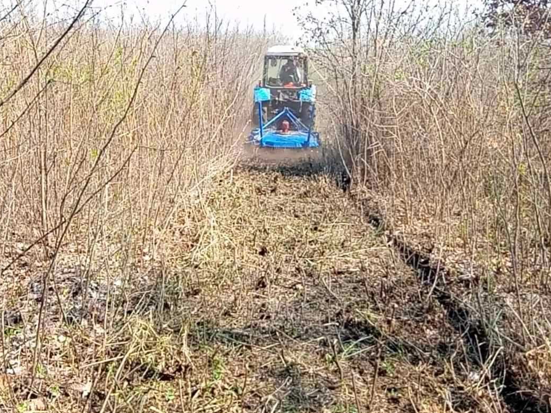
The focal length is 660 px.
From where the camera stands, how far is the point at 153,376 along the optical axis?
3.38 meters

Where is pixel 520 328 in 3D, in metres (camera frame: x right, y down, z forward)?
(1.33, 0.66, 3.55)

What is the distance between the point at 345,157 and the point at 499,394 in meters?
6.24

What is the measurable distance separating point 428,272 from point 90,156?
9.16 feet

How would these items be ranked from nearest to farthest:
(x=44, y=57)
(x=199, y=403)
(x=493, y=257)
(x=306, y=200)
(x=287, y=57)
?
(x=44, y=57)
(x=199, y=403)
(x=493, y=257)
(x=306, y=200)
(x=287, y=57)

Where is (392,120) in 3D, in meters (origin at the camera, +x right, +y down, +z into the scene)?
(1.31, -0.96, 7.36)

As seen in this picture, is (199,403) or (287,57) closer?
(199,403)

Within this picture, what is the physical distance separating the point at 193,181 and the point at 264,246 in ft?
3.61

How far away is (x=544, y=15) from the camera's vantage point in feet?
13.0

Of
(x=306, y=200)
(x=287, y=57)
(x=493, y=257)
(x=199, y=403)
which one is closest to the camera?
(x=199, y=403)

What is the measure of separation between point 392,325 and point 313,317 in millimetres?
508

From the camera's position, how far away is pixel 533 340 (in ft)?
10.9

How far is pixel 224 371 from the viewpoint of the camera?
11.4 feet

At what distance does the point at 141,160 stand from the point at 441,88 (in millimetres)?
2831

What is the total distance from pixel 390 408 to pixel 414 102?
3.98m

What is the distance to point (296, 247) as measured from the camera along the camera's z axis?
5.80 m

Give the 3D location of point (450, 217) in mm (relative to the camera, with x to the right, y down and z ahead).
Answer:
(1571, 103, 5889)

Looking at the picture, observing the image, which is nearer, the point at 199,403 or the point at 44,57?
the point at 44,57

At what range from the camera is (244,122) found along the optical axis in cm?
991

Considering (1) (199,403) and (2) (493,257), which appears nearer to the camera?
(1) (199,403)

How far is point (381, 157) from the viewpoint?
26.6ft

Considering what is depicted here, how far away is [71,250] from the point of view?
5206 millimetres

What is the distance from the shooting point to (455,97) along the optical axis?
6.03 meters
